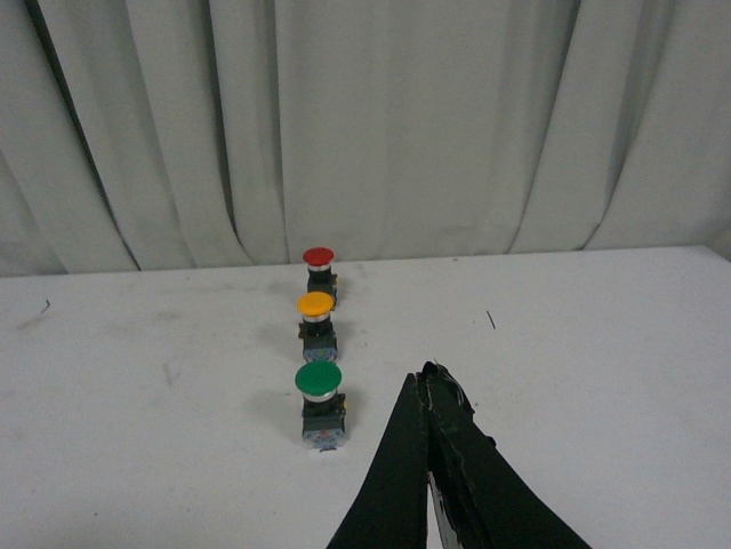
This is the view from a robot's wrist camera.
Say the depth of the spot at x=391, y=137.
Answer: The scene depth at the spot at x=391, y=137 is 0.576 m.
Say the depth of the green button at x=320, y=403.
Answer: The depth of the green button at x=320, y=403 is 0.373 m.
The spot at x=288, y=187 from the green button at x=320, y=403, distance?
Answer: Between the spot at x=288, y=187 and the green button at x=320, y=403, the distance is 0.328 m.
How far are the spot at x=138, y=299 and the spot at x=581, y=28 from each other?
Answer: The direct distance between the spot at x=138, y=299 and the spot at x=581, y=28 works out to 0.641 m.
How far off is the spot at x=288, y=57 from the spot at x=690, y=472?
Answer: Straight-line distance, the spot at x=690, y=472 to the spot at x=288, y=57: 0.561 m.
